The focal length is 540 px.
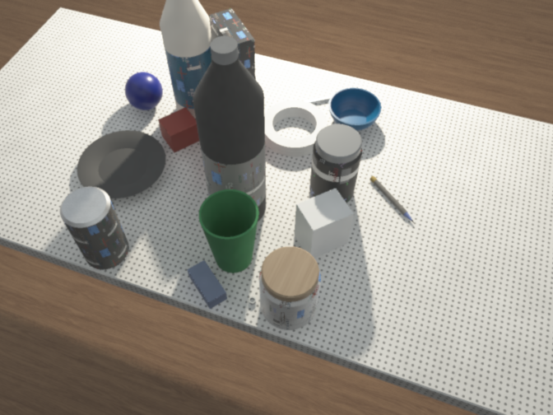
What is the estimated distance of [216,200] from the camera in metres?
0.73

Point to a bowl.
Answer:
[355,108]

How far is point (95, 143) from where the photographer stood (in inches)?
35.76

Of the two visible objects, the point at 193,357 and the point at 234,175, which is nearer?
the point at 234,175

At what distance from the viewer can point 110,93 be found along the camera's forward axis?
997 mm

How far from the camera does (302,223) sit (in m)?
0.76

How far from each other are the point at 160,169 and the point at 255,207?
239 millimetres

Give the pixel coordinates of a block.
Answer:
[178,129]

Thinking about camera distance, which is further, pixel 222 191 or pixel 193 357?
pixel 193 357

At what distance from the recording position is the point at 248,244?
2.375 feet

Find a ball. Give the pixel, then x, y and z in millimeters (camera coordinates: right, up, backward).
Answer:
(143,90), at (-228, 199, -921)

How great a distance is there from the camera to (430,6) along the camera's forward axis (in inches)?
90.65

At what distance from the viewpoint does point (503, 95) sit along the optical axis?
2.00 metres

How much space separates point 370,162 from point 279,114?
0.592 feet

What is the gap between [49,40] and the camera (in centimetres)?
108.3

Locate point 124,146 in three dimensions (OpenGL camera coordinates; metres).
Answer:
(-0.259, 0.104, -0.916)

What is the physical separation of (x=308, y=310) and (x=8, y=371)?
42.05 inches

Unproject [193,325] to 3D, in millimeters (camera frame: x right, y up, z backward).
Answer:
(-227, -325, -1481)

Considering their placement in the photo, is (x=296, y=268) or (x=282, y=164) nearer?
(x=296, y=268)

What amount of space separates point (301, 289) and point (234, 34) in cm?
41.0

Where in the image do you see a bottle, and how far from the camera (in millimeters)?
(231, 124), 641 millimeters
